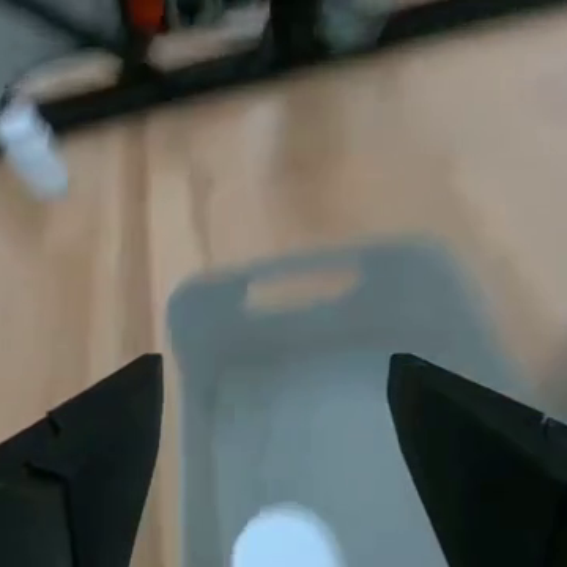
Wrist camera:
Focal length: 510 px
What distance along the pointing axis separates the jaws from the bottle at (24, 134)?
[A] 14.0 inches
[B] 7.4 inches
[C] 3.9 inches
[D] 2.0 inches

A

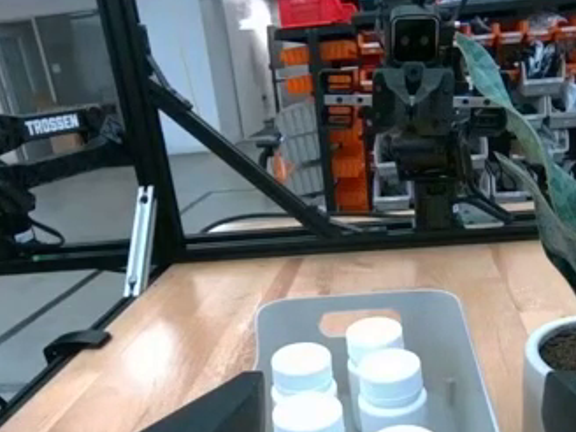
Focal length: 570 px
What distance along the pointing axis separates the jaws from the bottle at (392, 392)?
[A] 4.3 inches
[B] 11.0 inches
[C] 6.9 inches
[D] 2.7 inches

C

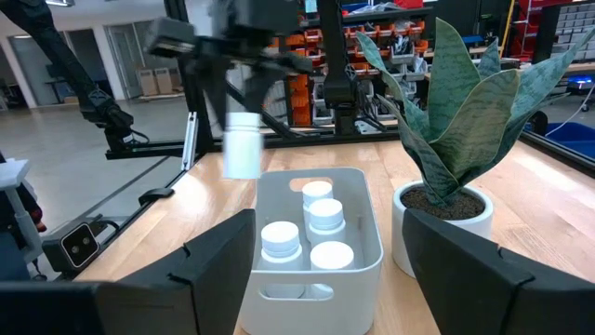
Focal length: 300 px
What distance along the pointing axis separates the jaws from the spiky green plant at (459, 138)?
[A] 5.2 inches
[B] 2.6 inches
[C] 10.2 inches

A

